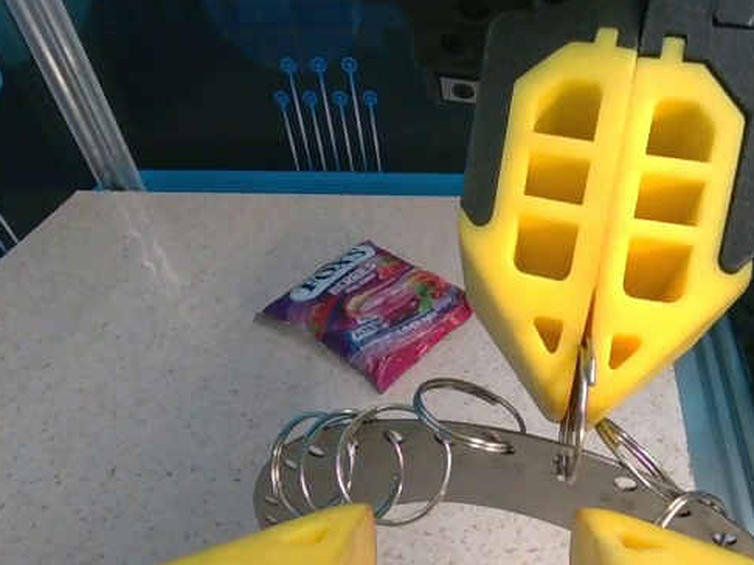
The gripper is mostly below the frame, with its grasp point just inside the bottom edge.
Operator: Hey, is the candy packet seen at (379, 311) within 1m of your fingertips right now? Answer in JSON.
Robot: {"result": true}
